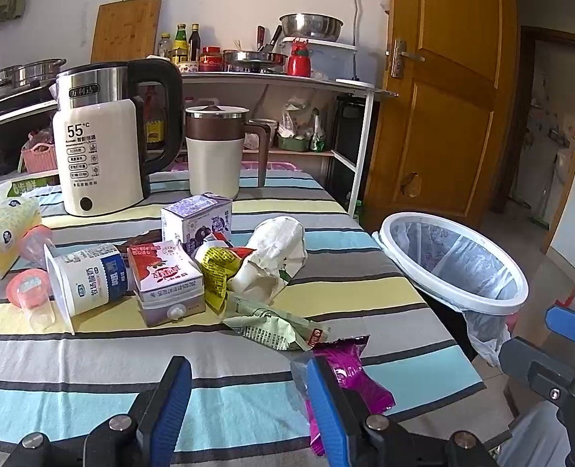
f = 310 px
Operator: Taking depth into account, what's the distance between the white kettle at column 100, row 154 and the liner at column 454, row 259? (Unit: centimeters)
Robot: 59.1 centimetres
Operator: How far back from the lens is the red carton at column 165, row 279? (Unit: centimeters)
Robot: 21.5 centimetres
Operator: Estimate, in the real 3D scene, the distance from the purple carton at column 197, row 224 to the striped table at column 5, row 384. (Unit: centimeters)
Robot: 23.0 centimetres
